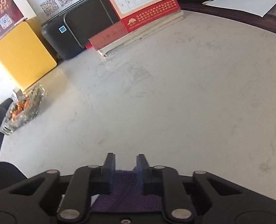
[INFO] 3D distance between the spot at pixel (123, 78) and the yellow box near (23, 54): 424 millimeters.
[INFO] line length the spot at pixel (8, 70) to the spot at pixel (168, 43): 542 millimeters.
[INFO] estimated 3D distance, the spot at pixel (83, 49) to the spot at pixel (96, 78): 238 millimeters.
